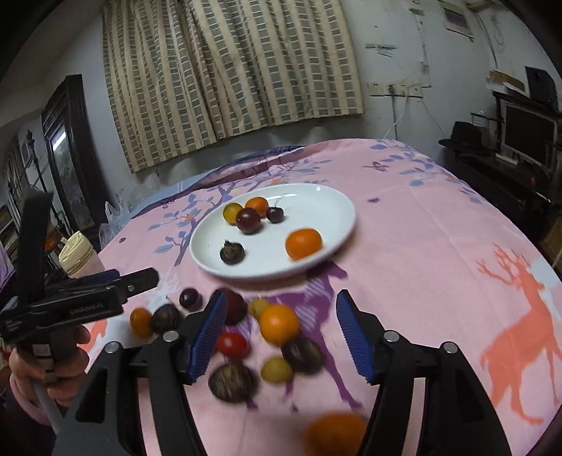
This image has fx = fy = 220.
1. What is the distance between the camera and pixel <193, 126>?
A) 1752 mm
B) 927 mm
B)
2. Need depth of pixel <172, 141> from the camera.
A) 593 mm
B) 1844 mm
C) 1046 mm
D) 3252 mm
C)
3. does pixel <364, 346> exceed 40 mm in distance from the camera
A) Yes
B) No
A)
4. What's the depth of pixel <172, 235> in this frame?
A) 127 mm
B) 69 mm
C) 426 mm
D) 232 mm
C)
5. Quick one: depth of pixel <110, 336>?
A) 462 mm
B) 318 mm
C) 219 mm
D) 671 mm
C)
